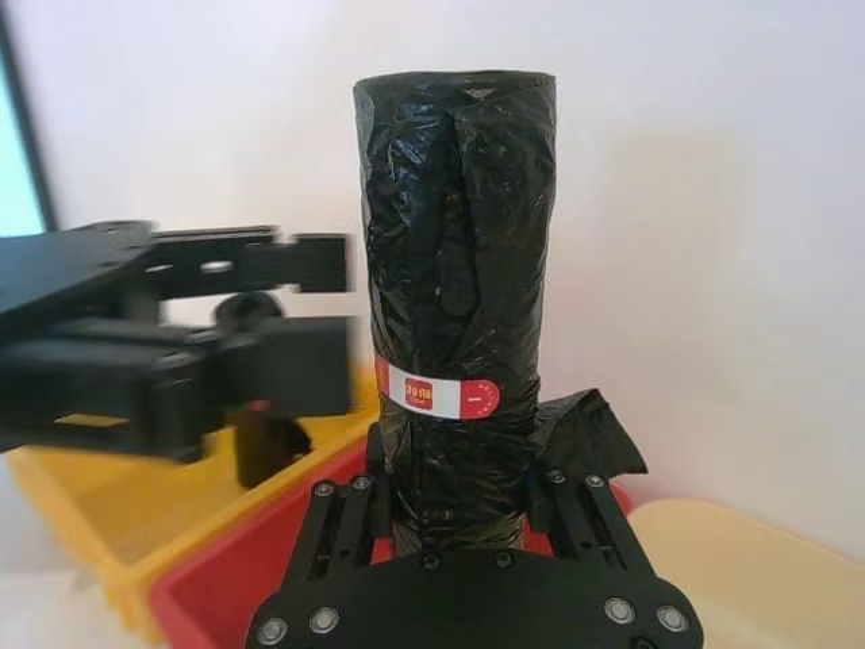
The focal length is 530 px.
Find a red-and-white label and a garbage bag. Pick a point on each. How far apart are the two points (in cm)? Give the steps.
Red-and-white label: at (442, 398), depth ≈ 12.7 cm
Garbage bag: at (457, 145), depth ≈ 10.1 cm
Gap across the image ≈ 5.2 cm
Depth gap = 12.7 - 10.1 = 2.6 cm
Straight-line distance = √(gap across the image² + depth gap²) = √(5.2² + 2.6²) = 5.8 cm
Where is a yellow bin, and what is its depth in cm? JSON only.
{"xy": [130, 514], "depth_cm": 39.4}
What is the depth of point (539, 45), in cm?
30.9
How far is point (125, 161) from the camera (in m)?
0.617
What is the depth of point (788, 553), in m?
0.315
